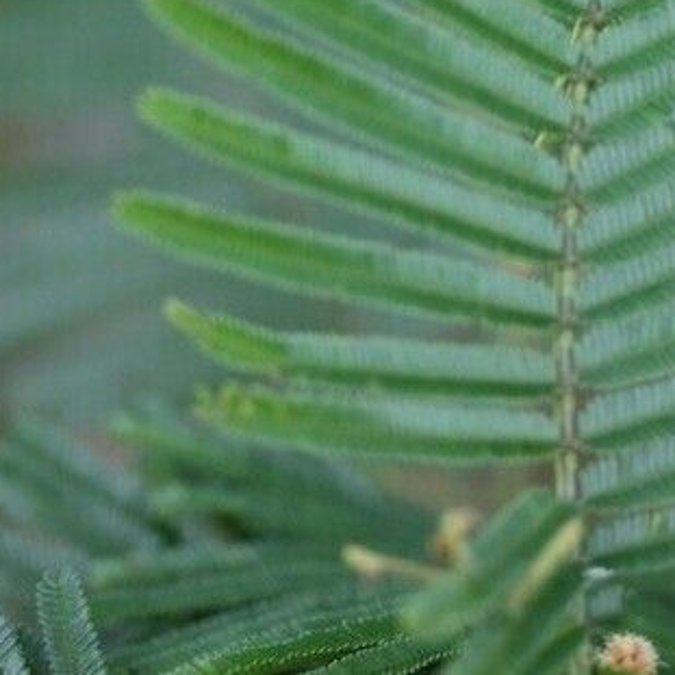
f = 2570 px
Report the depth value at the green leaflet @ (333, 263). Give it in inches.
7.5 inches
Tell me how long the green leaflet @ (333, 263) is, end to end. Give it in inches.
1.3 inches
